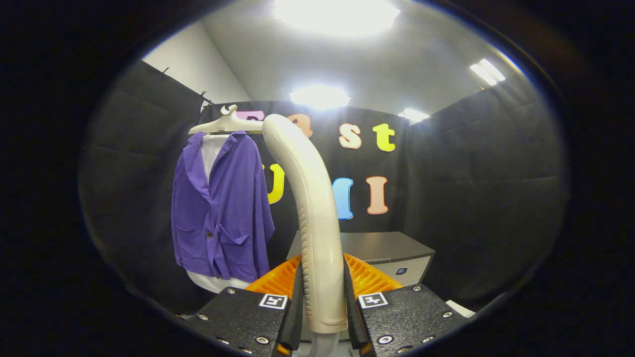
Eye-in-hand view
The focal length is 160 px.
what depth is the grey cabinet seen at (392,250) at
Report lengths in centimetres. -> 48.9
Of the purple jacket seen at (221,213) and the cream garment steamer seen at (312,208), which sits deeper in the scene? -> purple jacket
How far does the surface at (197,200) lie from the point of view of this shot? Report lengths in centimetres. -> 42.1
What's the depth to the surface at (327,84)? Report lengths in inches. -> 96.2
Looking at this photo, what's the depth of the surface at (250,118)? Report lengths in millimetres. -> 1016
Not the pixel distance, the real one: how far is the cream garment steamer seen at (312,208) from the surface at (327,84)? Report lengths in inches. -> 124.1
